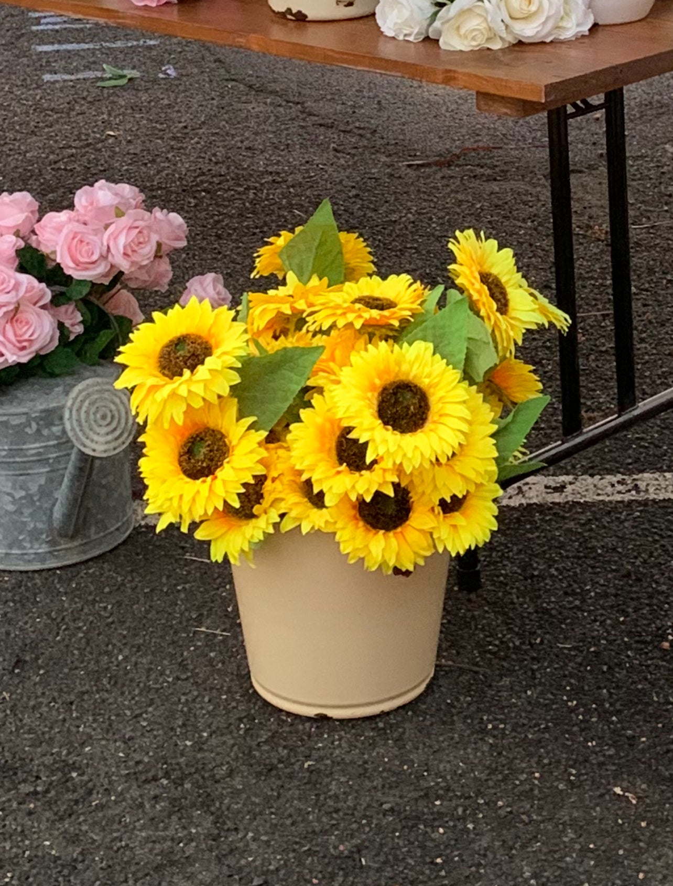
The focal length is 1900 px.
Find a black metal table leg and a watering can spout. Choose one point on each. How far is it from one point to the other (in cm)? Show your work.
Black metal table leg: at (566, 267), depth ≈ 229.1 cm
Watering can spout: at (89, 442), depth ≈ 217.9 cm
Offset in the image plane ≈ 60.0 cm
Depth offset = 229.1 − 217.9 = 11.2 cm
Straight-line distance = √(offset in the image plane² + depth offset²) = √(60.0² + 11.2²) = 61.0 cm
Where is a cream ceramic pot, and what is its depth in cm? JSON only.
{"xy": [336, 628], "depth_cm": 206.7}
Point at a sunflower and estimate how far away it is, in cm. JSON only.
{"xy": [403, 403], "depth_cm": 192.5}
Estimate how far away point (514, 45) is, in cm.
207.4
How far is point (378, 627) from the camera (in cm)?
207.3
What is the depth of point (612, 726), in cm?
211.3
